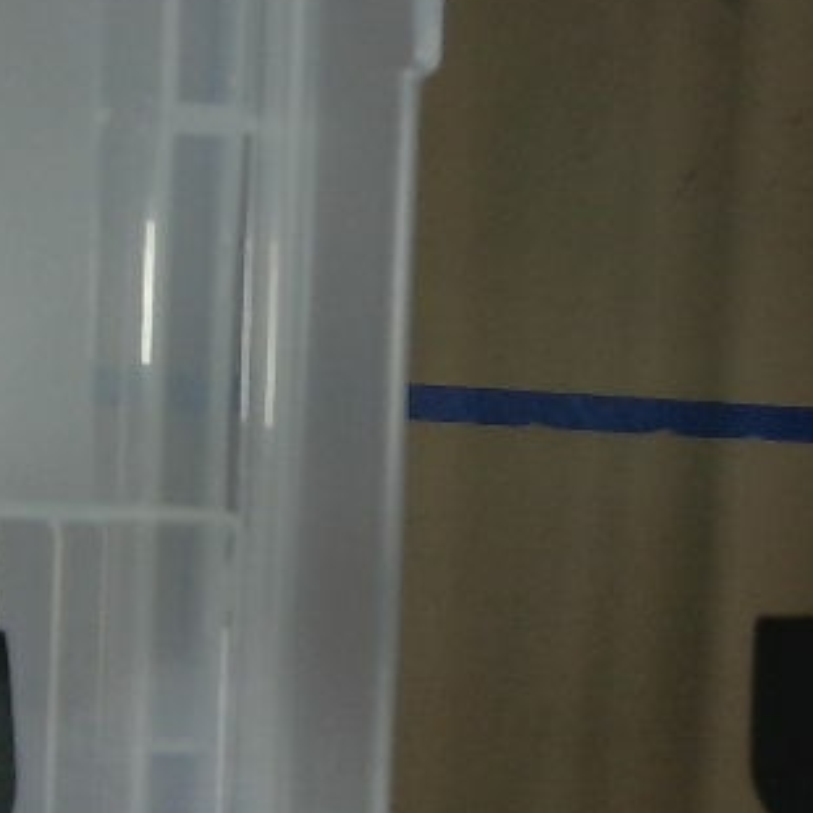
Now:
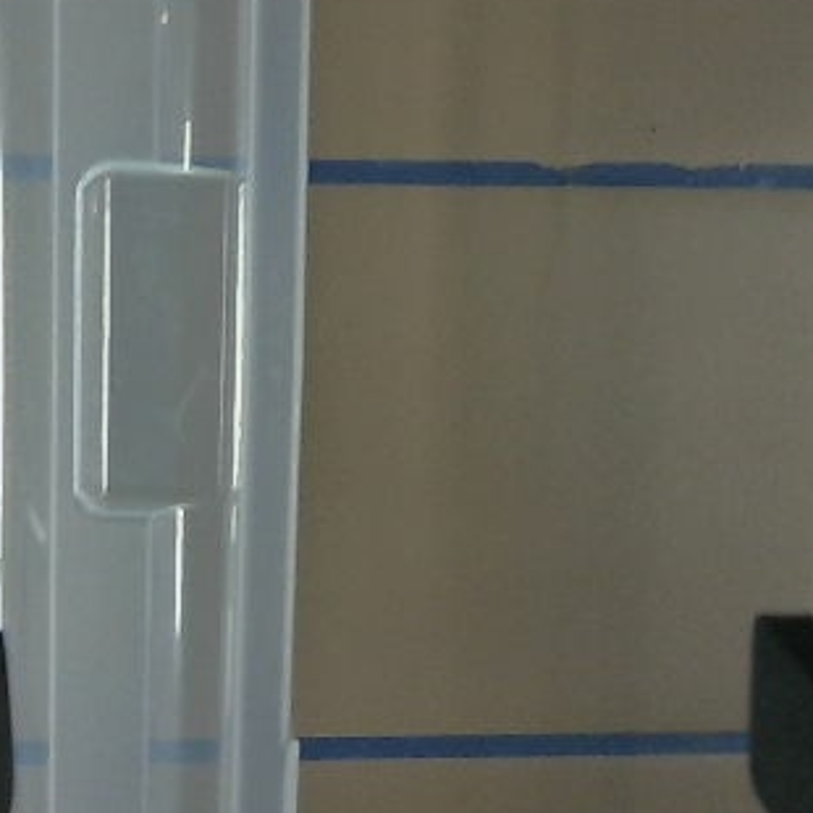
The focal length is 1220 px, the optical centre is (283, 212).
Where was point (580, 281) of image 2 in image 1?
out of view
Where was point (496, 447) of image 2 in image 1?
out of view
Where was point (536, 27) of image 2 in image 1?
out of view
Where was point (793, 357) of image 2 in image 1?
out of view
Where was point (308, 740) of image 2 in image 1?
out of view
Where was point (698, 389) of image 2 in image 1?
out of view
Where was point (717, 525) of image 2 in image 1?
out of view
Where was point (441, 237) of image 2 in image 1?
out of view
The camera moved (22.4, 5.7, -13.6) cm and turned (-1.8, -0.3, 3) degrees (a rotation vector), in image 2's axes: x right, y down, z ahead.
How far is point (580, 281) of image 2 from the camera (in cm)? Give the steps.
In image 1: out of view, so can't triangulate
Depth by eye ≈ 48.0 cm
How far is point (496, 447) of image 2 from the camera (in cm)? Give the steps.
In image 1: out of view, so can't triangulate
Depth by eye ≈ 48.6 cm
